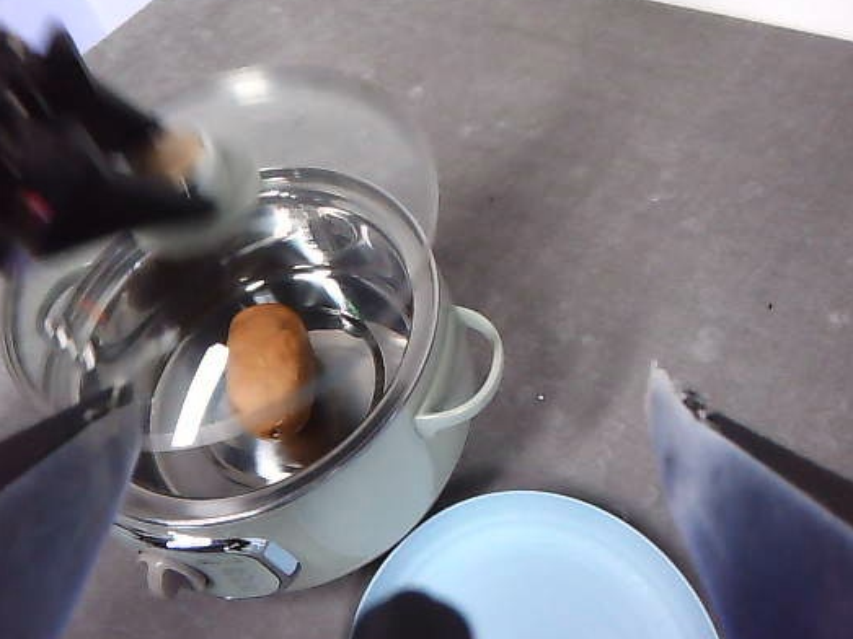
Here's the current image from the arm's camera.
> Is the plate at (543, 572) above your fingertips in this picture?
No
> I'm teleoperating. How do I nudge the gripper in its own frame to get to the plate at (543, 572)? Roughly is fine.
8 centimetres to the right; 25 centimetres down; 22 centimetres forward
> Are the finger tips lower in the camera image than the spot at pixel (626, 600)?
No
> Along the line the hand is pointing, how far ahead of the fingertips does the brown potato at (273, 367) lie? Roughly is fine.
~26 centimetres
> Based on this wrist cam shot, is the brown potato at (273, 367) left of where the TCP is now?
Yes
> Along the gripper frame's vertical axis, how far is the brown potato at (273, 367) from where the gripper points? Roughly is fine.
14 centimetres down
